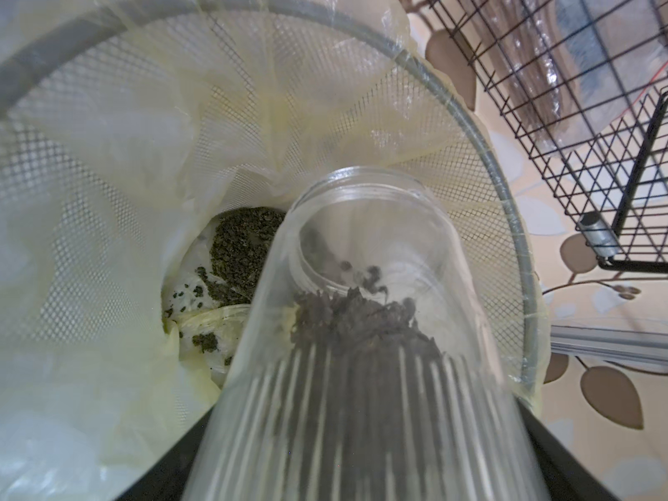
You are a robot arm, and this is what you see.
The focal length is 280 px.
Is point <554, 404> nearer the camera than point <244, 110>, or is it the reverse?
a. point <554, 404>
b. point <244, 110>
b. point <244, 110>
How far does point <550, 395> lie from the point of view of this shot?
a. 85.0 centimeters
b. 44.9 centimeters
b. 44.9 centimeters
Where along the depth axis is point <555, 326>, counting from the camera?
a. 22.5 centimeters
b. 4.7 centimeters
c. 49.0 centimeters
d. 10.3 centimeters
c. 49.0 centimeters
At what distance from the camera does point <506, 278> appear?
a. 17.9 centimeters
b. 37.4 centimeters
a. 17.9 centimeters
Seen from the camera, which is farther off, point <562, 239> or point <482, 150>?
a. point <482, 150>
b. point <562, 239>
b. point <562, 239>
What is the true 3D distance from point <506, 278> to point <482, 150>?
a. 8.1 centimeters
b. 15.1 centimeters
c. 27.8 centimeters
a. 8.1 centimeters
